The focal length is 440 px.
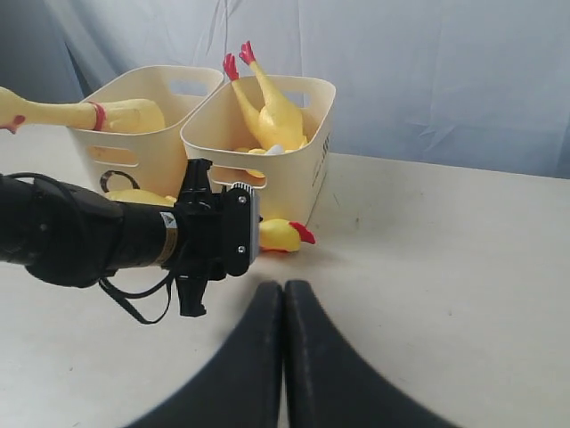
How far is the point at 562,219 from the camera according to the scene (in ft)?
1.974

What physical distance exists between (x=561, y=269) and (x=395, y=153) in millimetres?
413

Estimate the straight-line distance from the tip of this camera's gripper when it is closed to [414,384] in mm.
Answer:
359

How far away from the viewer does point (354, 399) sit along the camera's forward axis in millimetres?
65

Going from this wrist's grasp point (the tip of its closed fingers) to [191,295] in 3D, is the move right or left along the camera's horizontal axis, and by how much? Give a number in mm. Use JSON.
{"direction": "left", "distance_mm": 85}

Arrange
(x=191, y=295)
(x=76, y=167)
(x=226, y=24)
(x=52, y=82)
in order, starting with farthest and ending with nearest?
(x=52, y=82) > (x=226, y=24) > (x=76, y=167) > (x=191, y=295)

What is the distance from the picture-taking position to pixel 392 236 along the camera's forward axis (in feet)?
1.937

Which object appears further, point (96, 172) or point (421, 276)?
point (96, 172)

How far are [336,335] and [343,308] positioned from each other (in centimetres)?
42.7

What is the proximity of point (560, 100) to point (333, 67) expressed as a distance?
383 millimetres

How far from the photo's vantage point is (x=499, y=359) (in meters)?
0.438

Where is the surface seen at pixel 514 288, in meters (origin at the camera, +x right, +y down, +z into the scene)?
(0.265, 0.107, 0.510)

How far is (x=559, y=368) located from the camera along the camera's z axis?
16.81 inches

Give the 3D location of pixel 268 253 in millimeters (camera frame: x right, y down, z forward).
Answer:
(-20, 77, 577)

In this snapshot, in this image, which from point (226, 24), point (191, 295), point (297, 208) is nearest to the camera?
point (191, 295)

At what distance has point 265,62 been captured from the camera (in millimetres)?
870

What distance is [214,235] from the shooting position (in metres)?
0.409

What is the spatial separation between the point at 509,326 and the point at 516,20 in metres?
0.473

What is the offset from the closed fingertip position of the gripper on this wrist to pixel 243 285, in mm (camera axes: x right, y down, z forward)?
(-48, 78, 413)

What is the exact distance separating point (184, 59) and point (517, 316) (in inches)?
30.61

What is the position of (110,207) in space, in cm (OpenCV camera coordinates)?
(-13.1, 0.9, 33.5)

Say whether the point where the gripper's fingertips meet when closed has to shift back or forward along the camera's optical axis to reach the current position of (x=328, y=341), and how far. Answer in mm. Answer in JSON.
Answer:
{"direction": "back", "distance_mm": 35}

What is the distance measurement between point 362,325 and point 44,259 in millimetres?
321

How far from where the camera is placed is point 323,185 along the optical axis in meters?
0.698

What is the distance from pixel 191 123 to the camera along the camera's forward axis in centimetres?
58.9

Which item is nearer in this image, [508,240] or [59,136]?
[508,240]

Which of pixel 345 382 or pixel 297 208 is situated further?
pixel 297 208
